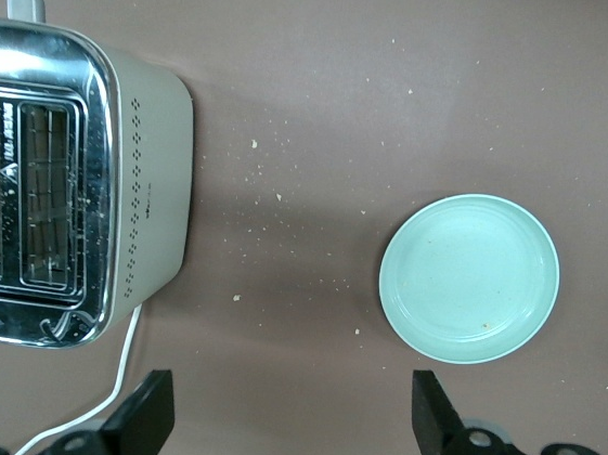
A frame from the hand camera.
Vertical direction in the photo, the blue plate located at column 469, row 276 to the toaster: up.
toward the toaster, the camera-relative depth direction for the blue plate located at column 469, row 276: closer
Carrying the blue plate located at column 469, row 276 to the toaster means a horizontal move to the left in the frame.
